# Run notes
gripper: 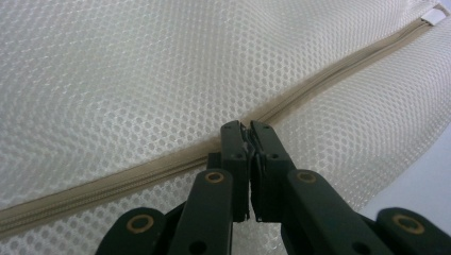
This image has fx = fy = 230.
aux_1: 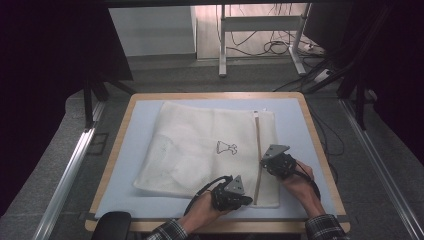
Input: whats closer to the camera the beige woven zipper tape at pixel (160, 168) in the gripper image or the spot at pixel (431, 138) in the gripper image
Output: The beige woven zipper tape at pixel (160, 168) in the gripper image.
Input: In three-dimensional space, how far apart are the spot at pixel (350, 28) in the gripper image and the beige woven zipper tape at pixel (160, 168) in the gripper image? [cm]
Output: Roughly 16.8 cm.
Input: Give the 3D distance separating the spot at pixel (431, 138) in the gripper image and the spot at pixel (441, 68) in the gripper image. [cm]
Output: Roughly 6.0 cm.
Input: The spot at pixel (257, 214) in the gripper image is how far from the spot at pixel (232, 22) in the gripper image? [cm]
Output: Roughly 11.3 cm.
